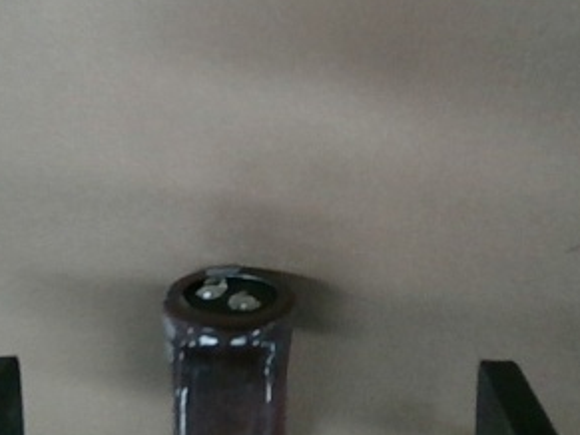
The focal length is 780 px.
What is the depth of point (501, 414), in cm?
13.1
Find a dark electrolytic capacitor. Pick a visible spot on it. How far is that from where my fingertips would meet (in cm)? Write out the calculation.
Where the fingertips would meet: pixel (248, 402), depth ≈ 16.4 cm
Dark electrolytic capacitor: pixel (226, 316), depth ≈ 16.8 cm
Ahead = object depth - fingertip depth = 16.8 - 16.4 = 0.4 cm
Right of the fingertips ≈ -0.5 cm
Down from the fingertips ≈ -1.8 cm
Distance = √(ahead² + right² + down²) = √(0.4² + (-0.5)² + (-1.8)²) = 1.9 cm
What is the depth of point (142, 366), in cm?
19.5
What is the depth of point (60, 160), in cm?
18.4
